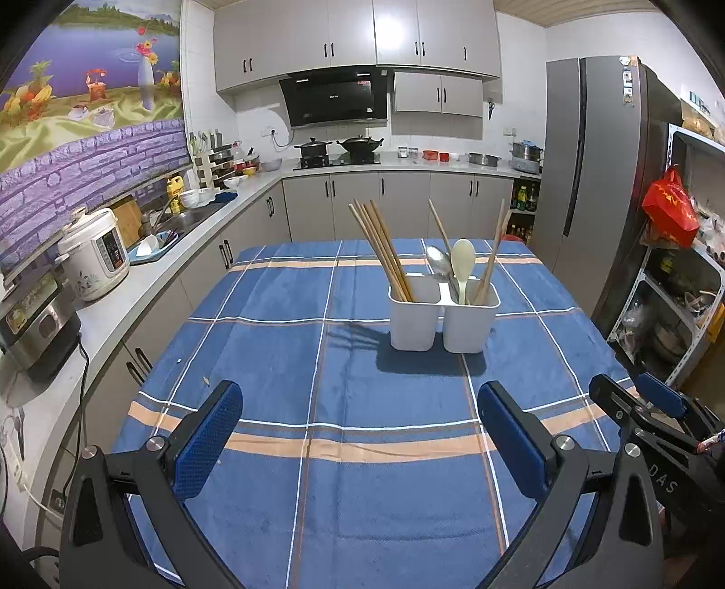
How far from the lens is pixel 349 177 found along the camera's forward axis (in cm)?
205.9

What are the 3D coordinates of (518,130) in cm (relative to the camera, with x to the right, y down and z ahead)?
(164.2, -178.5, 215.3)

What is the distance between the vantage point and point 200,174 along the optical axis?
167.1cm

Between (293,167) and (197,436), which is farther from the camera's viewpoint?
(293,167)

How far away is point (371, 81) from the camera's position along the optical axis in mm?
1803

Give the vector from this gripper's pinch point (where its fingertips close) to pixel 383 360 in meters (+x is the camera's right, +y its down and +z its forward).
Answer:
(0.033, 0.051, 0.271)

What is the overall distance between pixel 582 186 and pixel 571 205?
167mm

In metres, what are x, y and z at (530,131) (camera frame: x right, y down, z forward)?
(1.795, -1.810, 2.132)

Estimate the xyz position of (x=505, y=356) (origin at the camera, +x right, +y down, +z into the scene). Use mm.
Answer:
(226, 86, 388)

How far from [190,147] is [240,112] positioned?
3.165ft

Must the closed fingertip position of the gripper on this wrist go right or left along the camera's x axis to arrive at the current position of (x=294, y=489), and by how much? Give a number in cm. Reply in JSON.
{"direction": "left", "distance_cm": 7.3}

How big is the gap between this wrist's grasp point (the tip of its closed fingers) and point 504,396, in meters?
0.067

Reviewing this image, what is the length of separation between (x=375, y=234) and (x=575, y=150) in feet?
5.659

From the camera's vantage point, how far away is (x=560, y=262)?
1.539 meters

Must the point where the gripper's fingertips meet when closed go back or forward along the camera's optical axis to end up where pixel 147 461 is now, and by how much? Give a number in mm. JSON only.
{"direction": "back", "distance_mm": 78}

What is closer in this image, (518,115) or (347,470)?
(347,470)

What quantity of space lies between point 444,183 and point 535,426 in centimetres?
232.7

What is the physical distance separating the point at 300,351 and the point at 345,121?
8.229 ft

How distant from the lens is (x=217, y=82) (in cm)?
161.2

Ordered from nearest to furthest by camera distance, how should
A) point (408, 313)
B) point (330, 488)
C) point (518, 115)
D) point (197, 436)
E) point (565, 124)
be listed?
1. point (197, 436)
2. point (330, 488)
3. point (408, 313)
4. point (565, 124)
5. point (518, 115)

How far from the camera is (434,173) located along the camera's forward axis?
6.651ft

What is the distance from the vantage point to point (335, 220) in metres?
2.287

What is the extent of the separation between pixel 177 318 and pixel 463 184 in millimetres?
2201

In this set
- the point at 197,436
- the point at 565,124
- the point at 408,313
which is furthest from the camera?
the point at 565,124

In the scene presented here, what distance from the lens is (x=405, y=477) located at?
25.9 centimetres

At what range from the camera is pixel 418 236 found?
2.361 m

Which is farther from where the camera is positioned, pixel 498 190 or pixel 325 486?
pixel 498 190
